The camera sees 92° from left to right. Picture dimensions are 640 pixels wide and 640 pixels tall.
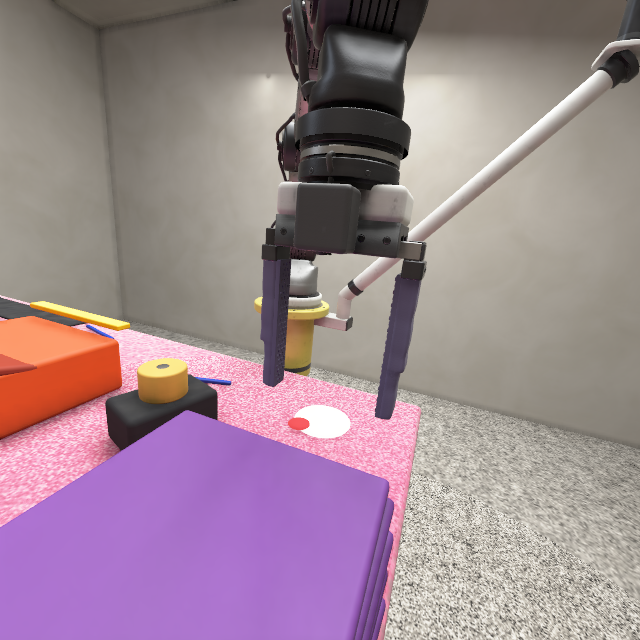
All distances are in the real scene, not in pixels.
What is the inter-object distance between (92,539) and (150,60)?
341.8 centimetres

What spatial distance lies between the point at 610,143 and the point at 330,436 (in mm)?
2126

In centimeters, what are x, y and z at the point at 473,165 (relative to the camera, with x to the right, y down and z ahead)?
(89.9, -90.5, 180.9)

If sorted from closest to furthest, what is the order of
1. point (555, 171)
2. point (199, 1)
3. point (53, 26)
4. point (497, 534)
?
point (497, 534), point (555, 171), point (199, 1), point (53, 26)

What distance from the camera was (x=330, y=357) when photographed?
95.82 inches

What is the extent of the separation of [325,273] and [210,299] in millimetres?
1132

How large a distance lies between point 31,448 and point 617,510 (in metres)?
2.021

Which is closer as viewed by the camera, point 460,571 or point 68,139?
point 460,571

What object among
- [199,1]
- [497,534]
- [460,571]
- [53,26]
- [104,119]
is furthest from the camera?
[104,119]

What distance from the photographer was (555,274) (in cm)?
177.3

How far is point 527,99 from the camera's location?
1.655 m

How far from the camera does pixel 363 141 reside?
0.536ft

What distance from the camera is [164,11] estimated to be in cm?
229.5

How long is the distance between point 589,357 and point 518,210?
94.9 centimetres

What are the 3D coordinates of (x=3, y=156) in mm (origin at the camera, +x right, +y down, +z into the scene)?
(-2252, -1164, 2198)

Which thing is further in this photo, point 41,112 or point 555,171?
point 41,112

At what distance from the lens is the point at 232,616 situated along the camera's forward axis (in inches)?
5.08

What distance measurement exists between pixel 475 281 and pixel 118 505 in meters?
2.099

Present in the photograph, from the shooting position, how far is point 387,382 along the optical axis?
20.6cm

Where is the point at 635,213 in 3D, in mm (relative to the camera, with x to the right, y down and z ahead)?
(1625, -549, 1591)

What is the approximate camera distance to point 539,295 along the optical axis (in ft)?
5.985

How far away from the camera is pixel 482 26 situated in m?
1.660

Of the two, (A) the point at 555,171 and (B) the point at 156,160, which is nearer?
(A) the point at 555,171
